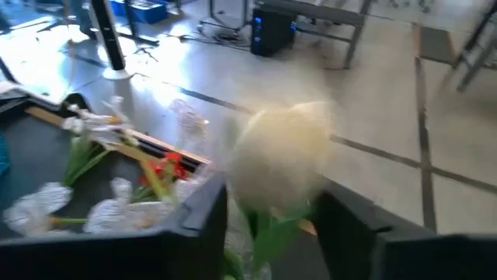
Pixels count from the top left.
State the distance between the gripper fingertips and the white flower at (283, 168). 2.7 centimetres.
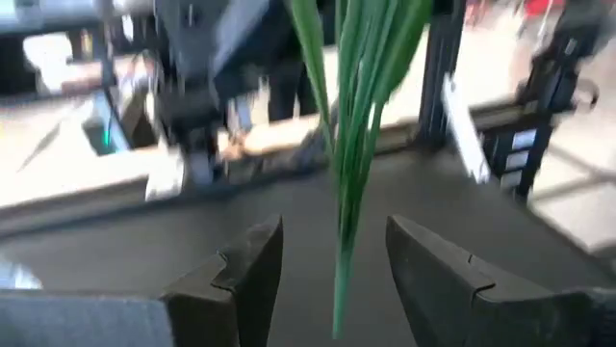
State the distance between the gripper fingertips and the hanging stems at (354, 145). 3.4 centimetres.
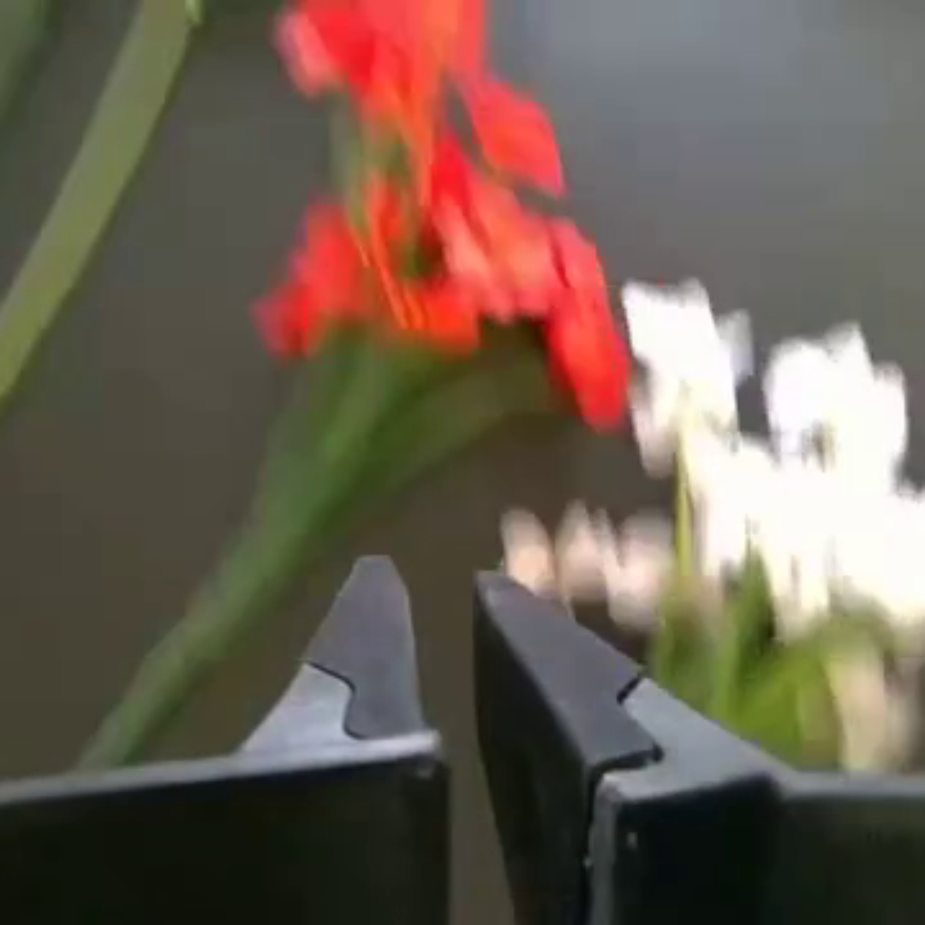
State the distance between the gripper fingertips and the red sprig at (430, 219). 17.5 centimetres.
